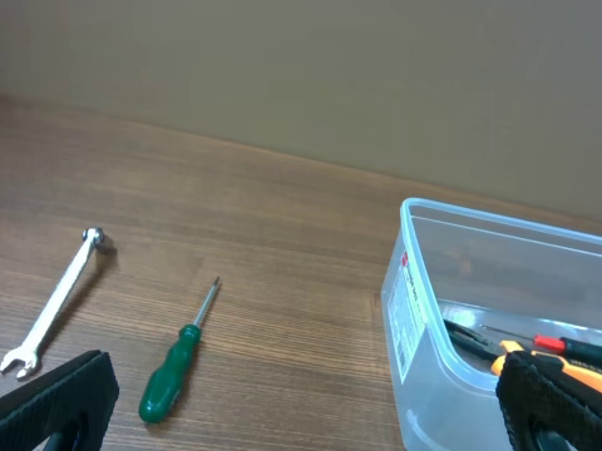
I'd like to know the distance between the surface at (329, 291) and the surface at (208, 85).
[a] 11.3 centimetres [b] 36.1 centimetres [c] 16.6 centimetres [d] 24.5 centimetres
b
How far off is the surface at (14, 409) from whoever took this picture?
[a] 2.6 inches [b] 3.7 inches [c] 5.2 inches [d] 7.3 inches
a
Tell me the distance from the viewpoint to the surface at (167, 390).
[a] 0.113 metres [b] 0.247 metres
b
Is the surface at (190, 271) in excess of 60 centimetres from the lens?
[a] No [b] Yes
a
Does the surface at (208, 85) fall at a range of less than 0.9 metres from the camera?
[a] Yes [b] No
a
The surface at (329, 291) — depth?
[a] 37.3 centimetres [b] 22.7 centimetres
a
